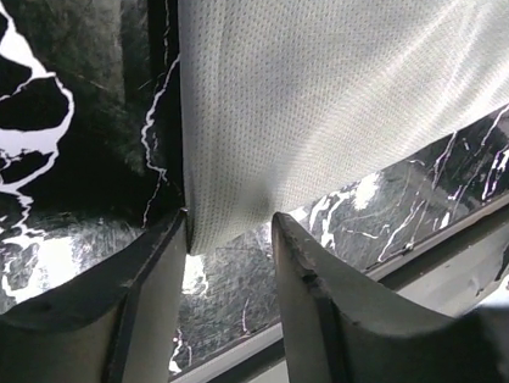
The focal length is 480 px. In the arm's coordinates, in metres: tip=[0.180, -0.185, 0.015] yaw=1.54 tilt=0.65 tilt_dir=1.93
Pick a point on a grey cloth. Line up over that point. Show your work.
Grey cloth: pixel (368, 5)
Going straight down, the gripper lands at: (224, 223)
Gap right in the picture ≈ 0.041 m
Gap up in the picture ≈ 0.063 m
Picture right, in the arm's axes = (cos(yaw), sin(yaw)) = (cos(1.54), sin(1.54)) = (0.031, 1.000)
Picture up, in the arm's axes = (-sin(yaw), cos(yaw)) = (-1.000, 0.031)
Move = gap right * picture right + gap up * picture up = 0.041 * (0.031, 1.000) + 0.063 * (-1.000, 0.031) = (-0.062, 0.043) m
New position = tip + move = (0.180, -0.185) + (-0.062, 0.043) = (0.118, -0.142) m
Distance to move = sqrt((-0.062)^2 + 0.043^2) = 0.075 m
Lined up before moving (within 0.02 m)? 0.075 >= 0.02, so no
